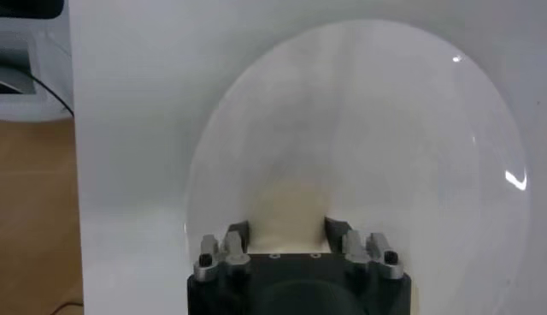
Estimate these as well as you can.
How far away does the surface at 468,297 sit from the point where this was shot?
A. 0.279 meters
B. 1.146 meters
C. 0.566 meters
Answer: A. 0.279 meters
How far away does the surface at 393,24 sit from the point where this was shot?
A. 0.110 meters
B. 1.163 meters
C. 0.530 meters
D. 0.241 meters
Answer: D. 0.241 meters
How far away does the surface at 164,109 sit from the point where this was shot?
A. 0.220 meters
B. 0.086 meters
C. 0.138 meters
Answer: A. 0.220 meters
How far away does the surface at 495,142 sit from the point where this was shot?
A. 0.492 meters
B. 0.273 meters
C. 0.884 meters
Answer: B. 0.273 meters
